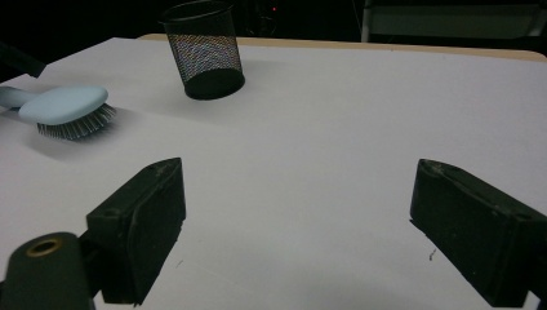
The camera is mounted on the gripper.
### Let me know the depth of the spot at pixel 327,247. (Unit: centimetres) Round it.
18

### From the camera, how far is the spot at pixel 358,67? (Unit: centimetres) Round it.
38

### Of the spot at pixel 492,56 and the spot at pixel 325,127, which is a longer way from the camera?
spot at pixel 492,56

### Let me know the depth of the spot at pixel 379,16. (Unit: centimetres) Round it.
153

